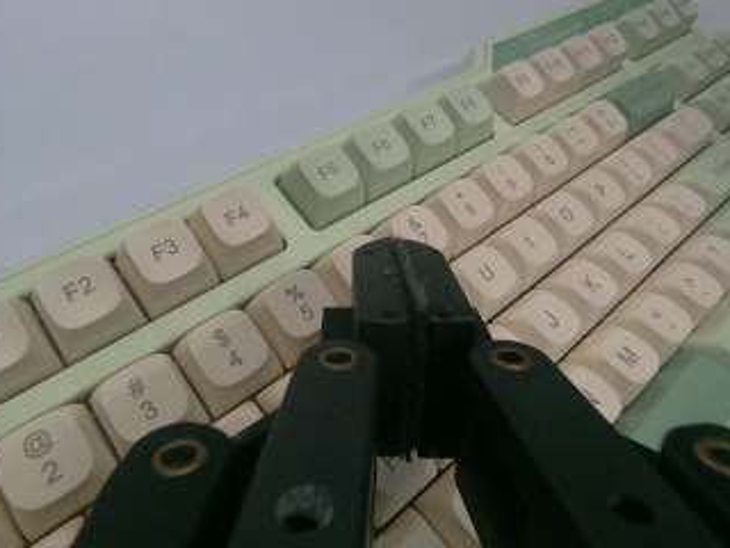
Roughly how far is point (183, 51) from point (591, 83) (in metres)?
0.166

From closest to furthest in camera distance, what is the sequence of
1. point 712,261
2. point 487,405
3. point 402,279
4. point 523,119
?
point 487,405, point 402,279, point 712,261, point 523,119

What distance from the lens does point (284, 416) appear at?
0.061 metres

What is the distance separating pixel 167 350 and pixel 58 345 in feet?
0.069

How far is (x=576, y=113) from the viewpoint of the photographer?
0.599 ft

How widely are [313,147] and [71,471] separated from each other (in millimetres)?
100

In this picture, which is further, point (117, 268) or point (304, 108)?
point (304, 108)

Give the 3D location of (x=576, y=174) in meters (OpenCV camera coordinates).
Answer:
(0.069, -0.033, 0.165)

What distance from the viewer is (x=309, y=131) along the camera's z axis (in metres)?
0.195

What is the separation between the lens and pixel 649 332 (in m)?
0.133

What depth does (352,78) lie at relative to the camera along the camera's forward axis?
21.8 cm

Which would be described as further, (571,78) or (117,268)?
(571,78)

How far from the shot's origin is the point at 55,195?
15.6 centimetres

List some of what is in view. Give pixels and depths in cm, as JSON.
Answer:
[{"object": "keyboard", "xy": [589, 195], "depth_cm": 15.6}]

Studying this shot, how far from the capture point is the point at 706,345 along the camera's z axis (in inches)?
5.41

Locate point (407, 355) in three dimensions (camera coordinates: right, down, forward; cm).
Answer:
(0.6, 1.3, 7.8)

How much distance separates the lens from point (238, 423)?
9.8 centimetres

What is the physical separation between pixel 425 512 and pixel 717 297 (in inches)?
4.24
